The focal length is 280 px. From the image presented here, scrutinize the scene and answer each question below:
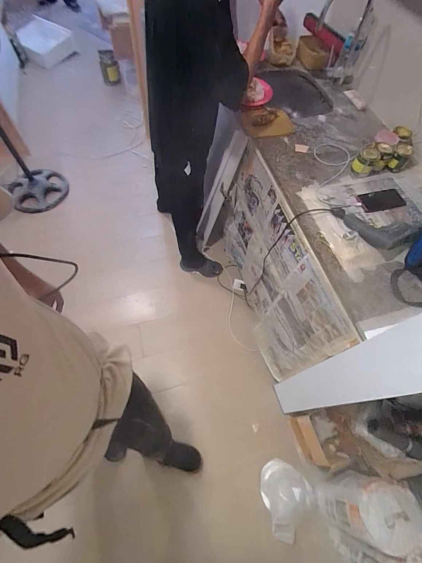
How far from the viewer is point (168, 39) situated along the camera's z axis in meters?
1.124

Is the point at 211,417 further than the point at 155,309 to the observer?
No

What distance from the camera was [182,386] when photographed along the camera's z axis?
5.208 ft

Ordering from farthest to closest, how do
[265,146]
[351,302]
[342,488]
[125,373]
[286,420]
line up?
[286,420], [342,488], [265,146], [351,302], [125,373]

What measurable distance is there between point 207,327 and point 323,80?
1461 millimetres

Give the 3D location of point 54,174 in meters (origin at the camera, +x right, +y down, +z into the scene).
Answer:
(-1.209, -0.829, 2.135)

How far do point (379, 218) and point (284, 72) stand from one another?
1.062 meters

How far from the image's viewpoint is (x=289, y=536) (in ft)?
3.883

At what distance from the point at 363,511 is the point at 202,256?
1486 millimetres

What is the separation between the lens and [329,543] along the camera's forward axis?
4.148 feet

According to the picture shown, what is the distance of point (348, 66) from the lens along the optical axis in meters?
1.375

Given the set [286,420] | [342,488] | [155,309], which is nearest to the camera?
[342,488]

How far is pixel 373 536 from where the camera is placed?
98.2 cm

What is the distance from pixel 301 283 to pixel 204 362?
2.827 ft

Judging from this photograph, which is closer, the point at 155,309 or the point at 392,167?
the point at 392,167

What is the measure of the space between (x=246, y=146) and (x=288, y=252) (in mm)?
530

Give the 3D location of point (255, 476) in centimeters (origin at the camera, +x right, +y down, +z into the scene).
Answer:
(21.9, 96.4, 136.6)

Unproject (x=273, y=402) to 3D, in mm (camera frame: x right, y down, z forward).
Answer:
(347, 666, 1525)

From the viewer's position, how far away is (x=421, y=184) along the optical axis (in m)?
1.031

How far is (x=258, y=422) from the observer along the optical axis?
1.492 m

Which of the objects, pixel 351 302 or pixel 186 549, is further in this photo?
pixel 186 549

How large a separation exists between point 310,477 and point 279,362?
57.6cm

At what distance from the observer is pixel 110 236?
1.969 meters
